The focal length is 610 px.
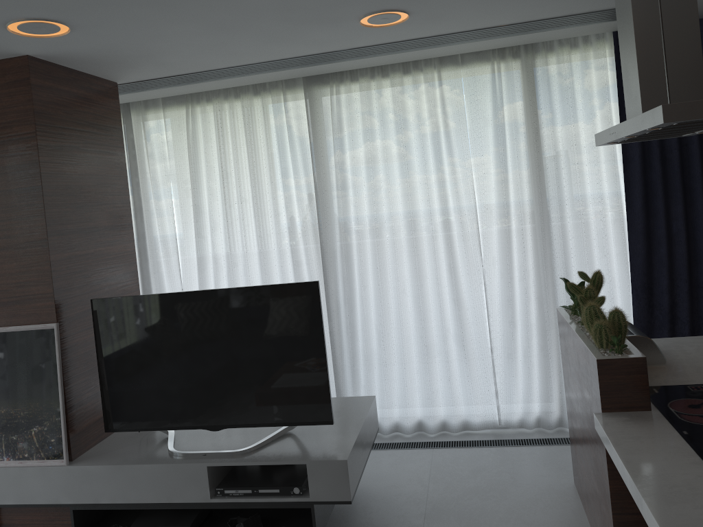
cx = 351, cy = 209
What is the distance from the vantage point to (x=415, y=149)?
4.19 meters

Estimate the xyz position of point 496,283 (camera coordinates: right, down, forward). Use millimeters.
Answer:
(984, 499, 4108)

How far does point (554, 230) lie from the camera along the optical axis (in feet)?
13.2

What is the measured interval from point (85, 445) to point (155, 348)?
64 centimetres

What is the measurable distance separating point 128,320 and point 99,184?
2.84 ft

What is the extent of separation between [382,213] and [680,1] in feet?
7.41

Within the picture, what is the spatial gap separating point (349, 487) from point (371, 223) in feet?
6.18

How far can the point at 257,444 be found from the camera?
296 cm

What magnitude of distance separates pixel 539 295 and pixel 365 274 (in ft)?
3.87

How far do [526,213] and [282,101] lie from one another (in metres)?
1.87

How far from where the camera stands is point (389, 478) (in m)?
3.59

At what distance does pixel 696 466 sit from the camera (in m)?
1.81

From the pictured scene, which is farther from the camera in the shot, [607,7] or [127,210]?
[127,210]

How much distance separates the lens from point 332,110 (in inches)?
166

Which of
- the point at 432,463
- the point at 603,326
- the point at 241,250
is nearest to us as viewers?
the point at 603,326

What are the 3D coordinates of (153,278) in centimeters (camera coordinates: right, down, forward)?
(-148, 52, 452)

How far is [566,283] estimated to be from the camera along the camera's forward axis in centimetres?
312

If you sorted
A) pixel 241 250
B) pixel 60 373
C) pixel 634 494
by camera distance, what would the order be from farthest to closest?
pixel 241 250 → pixel 60 373 → pixel 634 494

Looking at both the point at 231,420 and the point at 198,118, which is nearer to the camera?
the point at 231,420

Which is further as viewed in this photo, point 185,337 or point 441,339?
point 441,339

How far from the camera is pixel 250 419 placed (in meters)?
3.02

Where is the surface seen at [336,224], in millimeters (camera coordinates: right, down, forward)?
(-110, 104, 4313)

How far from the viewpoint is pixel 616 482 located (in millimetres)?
2294
